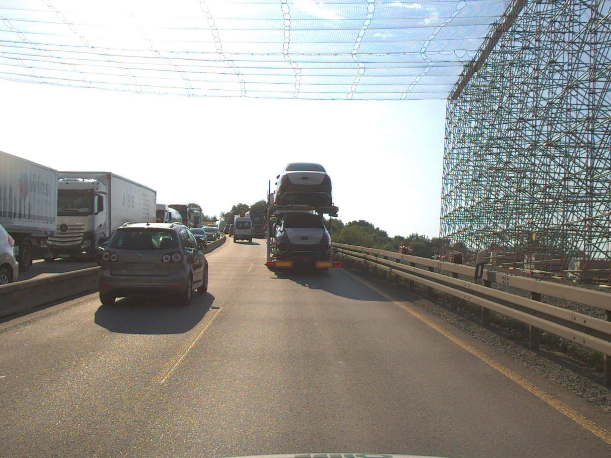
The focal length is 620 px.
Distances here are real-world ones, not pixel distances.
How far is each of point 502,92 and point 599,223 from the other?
2336 cm

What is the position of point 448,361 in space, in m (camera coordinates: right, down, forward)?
(1.68, 1.49, 7.23)

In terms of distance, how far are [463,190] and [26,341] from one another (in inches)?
2024

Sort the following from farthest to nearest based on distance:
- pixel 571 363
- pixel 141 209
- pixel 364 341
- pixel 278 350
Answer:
pixel 141 209
pixel 364 341
pixel 278 350
pixel 571 363

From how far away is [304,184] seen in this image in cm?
2006

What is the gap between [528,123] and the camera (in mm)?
35719

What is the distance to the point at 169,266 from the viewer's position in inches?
439

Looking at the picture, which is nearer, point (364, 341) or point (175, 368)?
point (175, 368)

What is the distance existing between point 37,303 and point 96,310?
1.18m

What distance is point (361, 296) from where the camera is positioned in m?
14.4

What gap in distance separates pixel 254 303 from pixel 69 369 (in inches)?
245

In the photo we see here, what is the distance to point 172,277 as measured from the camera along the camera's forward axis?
11159 mm

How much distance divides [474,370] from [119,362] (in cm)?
394

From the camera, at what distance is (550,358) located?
7.60 metres

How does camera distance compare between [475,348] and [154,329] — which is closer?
[475,348]

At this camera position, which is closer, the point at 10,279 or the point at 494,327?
the point at 494,327

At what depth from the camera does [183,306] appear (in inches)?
457

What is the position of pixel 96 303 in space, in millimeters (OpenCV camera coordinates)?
(-3830, 1298, 11351)

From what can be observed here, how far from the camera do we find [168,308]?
11.5 meters

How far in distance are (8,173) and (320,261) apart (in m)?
10.2

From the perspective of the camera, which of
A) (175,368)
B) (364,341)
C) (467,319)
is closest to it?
(175,368)

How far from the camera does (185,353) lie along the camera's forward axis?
299 inches

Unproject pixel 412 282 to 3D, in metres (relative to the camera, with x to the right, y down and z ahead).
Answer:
(2.83, 1.35, 16.29)
